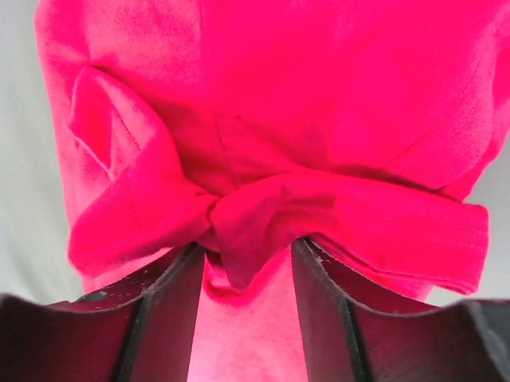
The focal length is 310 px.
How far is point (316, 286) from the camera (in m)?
0.092
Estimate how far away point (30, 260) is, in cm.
22.0
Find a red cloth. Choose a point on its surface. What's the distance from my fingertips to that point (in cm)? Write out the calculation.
Where the fingertips would meet: at (247, 236), depth ≈ 14.9 cm
Red cloth: at (240, 127), depth ≈ 13.8 cm
Ahead = object depth - fingertip depth = 13.8 - 14.9 = -1.1 cm
Right of the fingertips ≈ -0.3 cm
Down from the fingertips ≈ -4.9 cm
Distance = √(ahead² + right² + down²) = √((-1.1)² + (-0.3)² + (-4.9)²) = 5.0 cm
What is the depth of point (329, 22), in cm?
11.6
